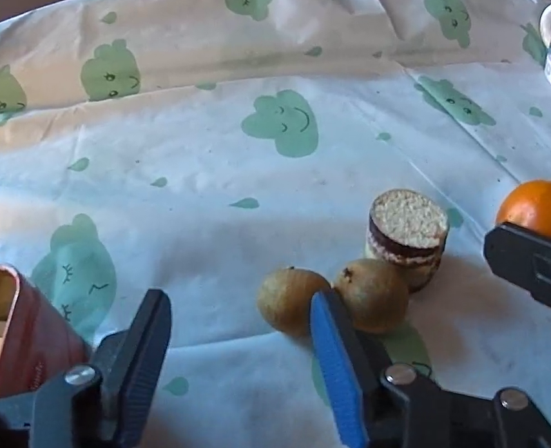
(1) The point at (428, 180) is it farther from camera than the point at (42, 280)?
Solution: yes
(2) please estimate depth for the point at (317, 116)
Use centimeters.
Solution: Depth: 23.1 centimetres.
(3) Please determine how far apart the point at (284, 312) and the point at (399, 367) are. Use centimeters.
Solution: Best guess: 5.5 centimetres.
